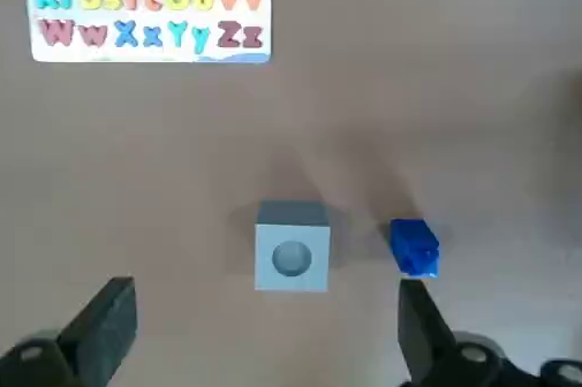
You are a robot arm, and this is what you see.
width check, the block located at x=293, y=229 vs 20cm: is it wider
No
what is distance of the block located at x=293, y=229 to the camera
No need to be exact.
54cm
